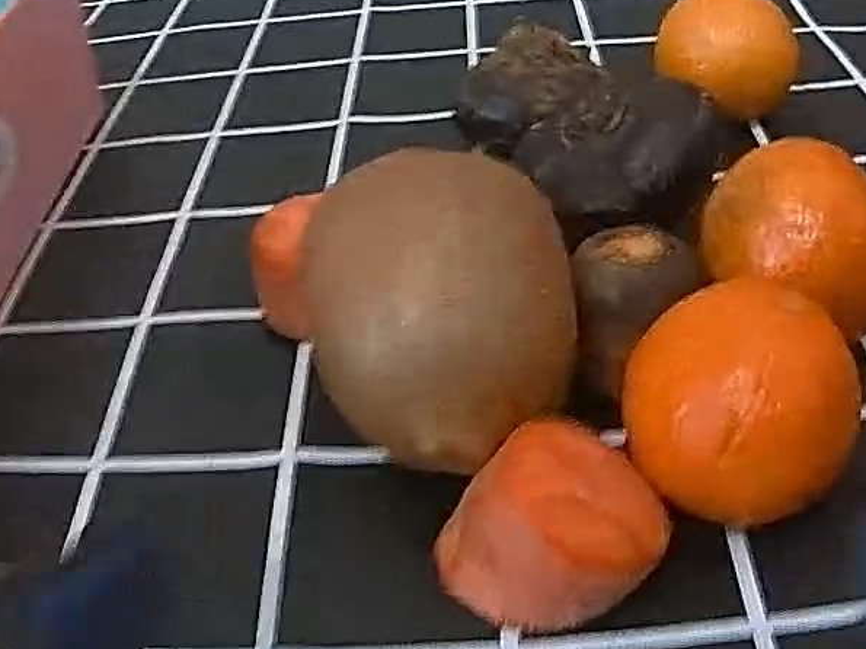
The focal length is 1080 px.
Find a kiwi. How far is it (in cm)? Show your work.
Location: (437, 265)
Edge pixels: (313, 328), (572, 293)
Size in pixels = √((572 - 313)² + (328 - 293)²) = 261 px
Real size ≈ 4.5 cm
Depth = focal length · real size / size in pixels = 1080 · 4.5 / 261 = 18.6 cm
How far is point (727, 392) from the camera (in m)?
0.168
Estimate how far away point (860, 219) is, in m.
0.202
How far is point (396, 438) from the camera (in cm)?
17.8
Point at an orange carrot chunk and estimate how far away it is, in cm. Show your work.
Location: (558, 528)
Edge pixels: (483, 616), (622, 455)
Size in pixels = √((622 - 483)² + (616 - 455)²) = 213 px
Real size ≈ 3.4 cm
Depth = focal length · real size / size in pixels = 1080 · 3.4 / 213 = 17.2 cm
